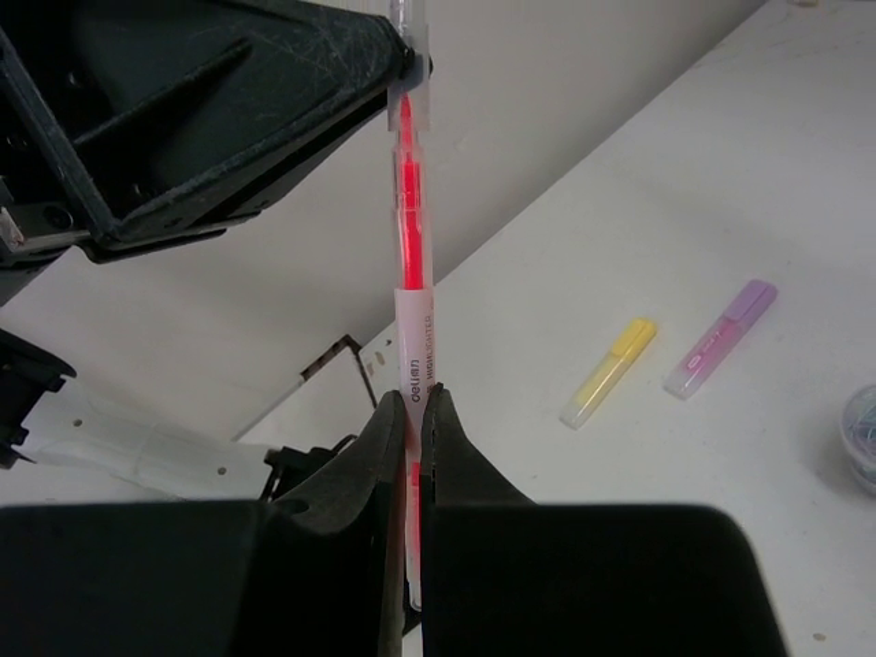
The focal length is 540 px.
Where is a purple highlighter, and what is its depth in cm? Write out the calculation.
Pixel: (756, 297)
Endpoints: (673, 394), (767, 284)
Size in the image = √((767 - 673)² + (394 - 284)²) = 145 px
Physical size ≈ 11.7 cm
Distance = focal length × physical size / size in the image = 540 × 11.7 / 145 = 43.6 cm
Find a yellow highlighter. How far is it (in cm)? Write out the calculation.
Pixel: (639, 331)
Endpoints: (567, 423), (649, 321)
Size in the image = √((649 - 567)² + (423 - 321)²) = 131 px
Physical size ≈ 11.7 cm
Distance = focal length × physical size / size in the image = 540 × 11.7 / 131 = 48.2 cm
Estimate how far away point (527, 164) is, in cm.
72.1
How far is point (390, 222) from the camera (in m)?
0.705
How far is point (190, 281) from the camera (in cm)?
66.4
